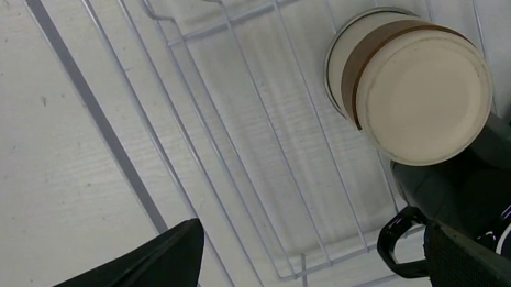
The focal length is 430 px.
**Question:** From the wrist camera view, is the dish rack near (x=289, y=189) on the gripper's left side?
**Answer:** yes

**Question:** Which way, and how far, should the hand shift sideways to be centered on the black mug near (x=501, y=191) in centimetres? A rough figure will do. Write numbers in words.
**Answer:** right nine centimetres

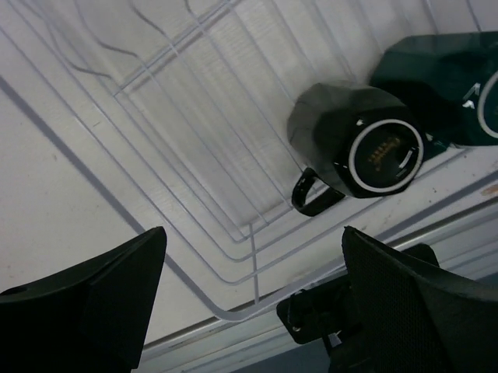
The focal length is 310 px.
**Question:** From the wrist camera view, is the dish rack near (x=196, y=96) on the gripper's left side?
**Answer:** yes

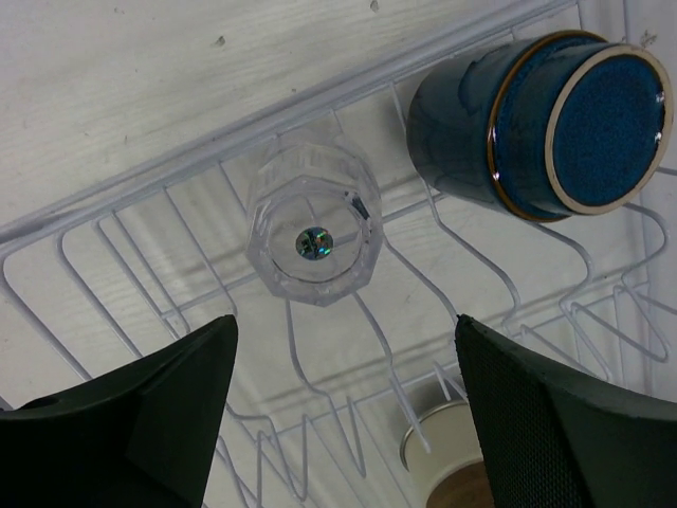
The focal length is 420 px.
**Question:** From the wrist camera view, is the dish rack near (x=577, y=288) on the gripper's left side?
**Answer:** no

